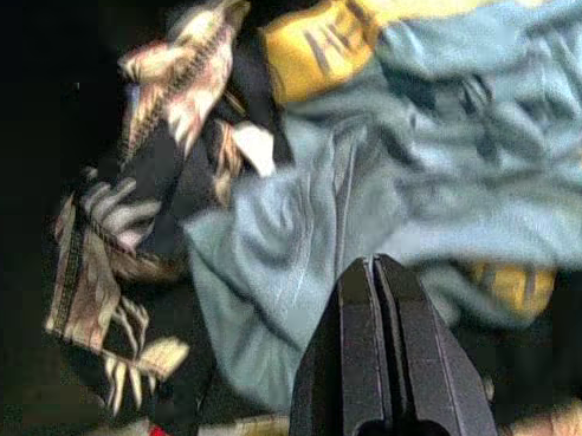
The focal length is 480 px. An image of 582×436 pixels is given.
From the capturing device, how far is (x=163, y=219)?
0.217 metres

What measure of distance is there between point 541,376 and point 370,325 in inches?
5.34

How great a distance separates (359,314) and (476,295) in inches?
4.87

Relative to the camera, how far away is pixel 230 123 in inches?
9.30

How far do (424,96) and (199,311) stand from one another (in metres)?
0.139

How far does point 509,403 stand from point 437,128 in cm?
11.5

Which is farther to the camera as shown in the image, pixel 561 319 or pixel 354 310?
pixel 561 319

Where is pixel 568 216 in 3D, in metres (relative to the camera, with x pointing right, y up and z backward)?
(0.109, 0.000, -0.182)

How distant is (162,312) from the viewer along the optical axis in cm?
22.8

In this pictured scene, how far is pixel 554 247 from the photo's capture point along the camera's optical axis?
176mm

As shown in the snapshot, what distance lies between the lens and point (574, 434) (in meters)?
0.164

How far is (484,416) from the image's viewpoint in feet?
0.219

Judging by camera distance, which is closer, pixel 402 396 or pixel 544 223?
pixel 402 396

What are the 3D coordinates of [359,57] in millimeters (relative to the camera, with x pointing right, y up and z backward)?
(32, 76, -223)

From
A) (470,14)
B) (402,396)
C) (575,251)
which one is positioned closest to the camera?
(402,396)

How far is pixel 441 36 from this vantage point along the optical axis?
209 millimetres

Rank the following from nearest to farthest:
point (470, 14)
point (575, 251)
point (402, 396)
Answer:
point (402, 396), point (575, 251), point (470, 14)

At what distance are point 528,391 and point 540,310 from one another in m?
0.032

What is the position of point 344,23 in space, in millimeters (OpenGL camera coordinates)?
(26, 94, -227)

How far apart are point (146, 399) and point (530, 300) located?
0.584 feet

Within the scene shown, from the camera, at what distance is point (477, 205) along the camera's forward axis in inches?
7.42

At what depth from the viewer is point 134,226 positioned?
0.711ft

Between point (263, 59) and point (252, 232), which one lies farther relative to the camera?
point (263, 59)
